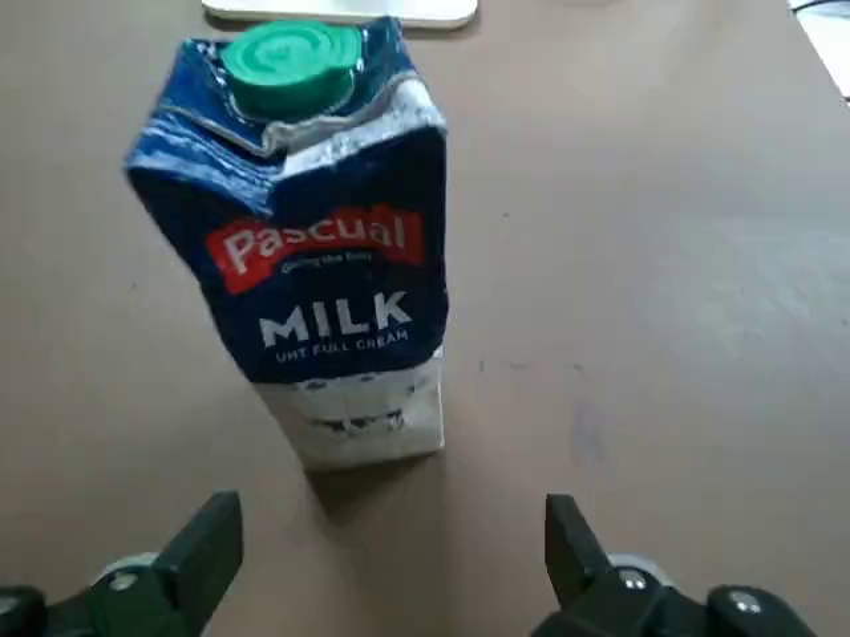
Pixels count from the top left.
Query: What offset, measured in the gripper's frame, separates the fingertips from the green cap at (x=287, y=67)? Roughly is fine.
Result: 0.03 m to the left, 0.12 m up, 0.02 m back
